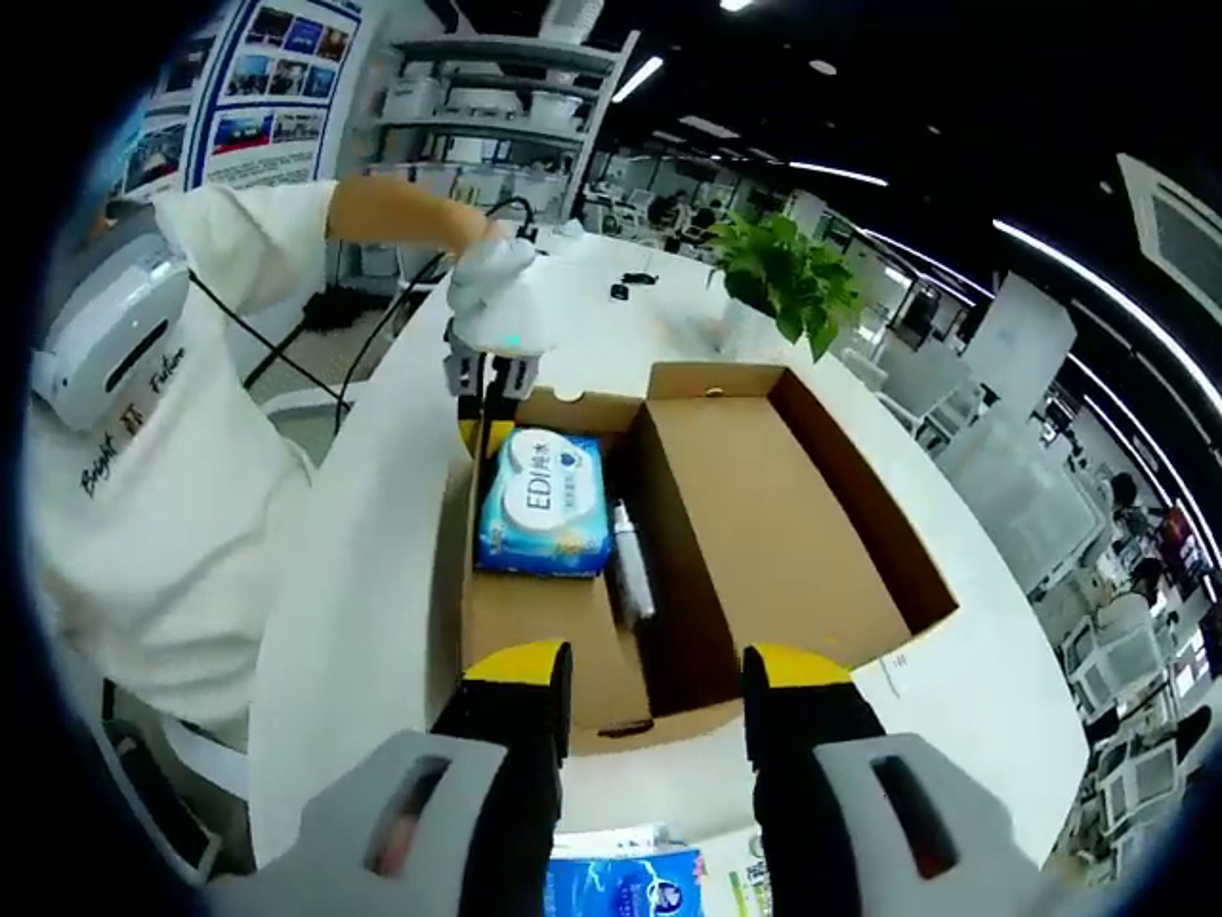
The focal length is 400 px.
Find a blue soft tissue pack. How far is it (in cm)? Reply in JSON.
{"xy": [545, 526], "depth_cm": 28.4}
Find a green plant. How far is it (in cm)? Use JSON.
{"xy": [791, 277], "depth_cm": 66.3}
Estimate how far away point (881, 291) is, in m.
4.40
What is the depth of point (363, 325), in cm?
187.7
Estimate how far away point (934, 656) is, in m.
0.37
